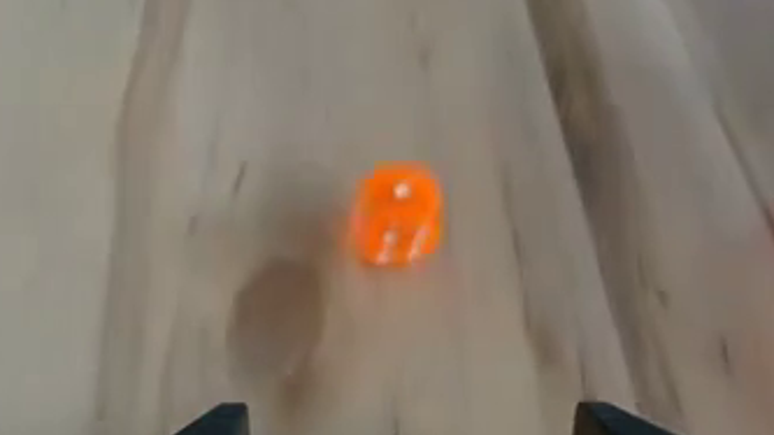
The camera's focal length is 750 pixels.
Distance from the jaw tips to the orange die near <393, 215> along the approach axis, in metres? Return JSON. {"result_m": 0.036}
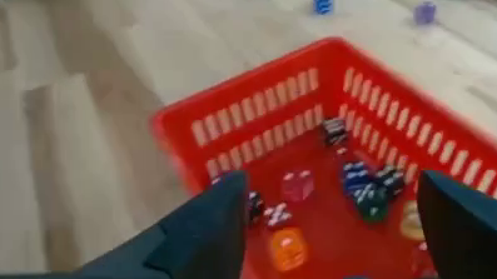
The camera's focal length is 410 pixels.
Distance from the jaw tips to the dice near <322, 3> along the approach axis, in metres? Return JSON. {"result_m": 0.278}
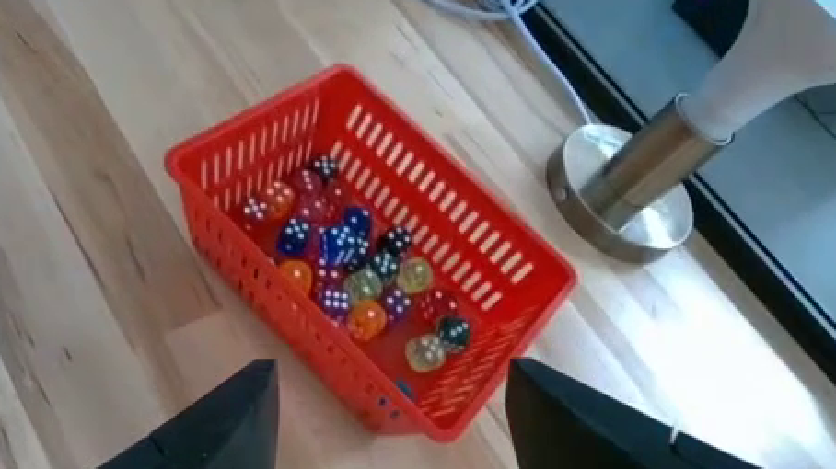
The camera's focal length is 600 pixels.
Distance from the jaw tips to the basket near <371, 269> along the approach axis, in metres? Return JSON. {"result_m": 0.174}
